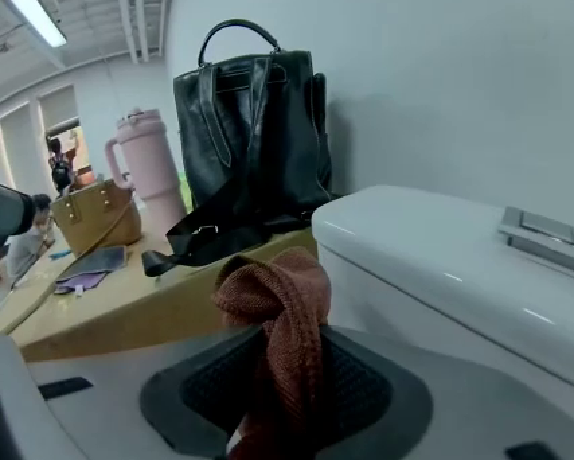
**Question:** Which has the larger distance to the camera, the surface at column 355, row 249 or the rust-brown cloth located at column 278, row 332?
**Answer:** surface at column 355, row 249

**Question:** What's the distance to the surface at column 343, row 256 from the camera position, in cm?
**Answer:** 15.6

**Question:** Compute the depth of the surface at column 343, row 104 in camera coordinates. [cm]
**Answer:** 34.2

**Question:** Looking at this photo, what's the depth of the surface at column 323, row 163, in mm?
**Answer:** 342

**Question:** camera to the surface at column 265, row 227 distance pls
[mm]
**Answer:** 321

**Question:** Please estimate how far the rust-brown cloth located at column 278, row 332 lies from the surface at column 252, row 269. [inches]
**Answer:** 1.5

